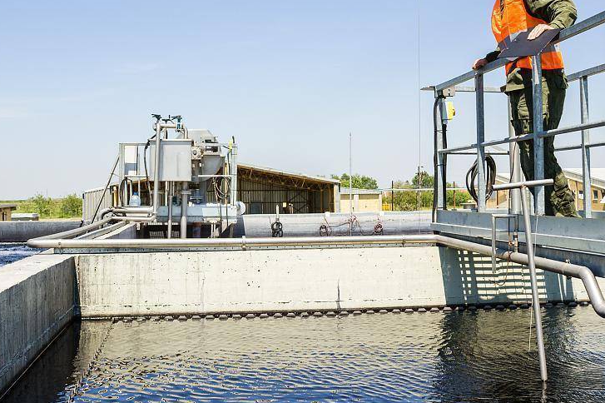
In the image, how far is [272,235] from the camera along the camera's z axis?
72.1ft

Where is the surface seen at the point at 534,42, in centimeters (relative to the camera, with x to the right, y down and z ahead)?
(232, -159, 651)

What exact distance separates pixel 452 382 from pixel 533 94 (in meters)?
3.06

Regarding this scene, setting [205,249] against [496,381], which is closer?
[496,381]

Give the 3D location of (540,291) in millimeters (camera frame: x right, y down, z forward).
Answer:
(3754, 1400, 10580)

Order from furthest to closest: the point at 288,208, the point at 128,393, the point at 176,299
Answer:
the point at 288,208 > the point at 176,299 > the point at 128,393

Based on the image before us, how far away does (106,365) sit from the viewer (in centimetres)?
750

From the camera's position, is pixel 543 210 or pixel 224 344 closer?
pixel 543 210

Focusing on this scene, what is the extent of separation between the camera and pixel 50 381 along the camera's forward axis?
6976 mm

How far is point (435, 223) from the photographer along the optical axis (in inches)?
399

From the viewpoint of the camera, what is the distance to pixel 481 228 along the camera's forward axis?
27.5ft

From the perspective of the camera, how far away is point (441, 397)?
21.2 ft

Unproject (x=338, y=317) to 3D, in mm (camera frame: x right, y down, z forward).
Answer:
(544, 1772, 10241)

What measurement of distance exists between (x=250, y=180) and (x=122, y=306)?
85.5 ft

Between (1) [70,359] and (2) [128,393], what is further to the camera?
(1) [70,359]

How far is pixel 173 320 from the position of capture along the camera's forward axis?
391 inches

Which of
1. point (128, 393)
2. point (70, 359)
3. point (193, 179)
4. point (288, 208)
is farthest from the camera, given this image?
point (288, 208)

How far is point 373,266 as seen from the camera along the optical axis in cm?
1055

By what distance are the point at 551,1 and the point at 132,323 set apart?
7.06 m

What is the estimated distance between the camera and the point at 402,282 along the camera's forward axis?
34.7 feet

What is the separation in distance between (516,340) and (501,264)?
2.34m

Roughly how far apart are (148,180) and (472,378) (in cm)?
1130

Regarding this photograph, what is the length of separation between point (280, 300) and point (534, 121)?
508cm
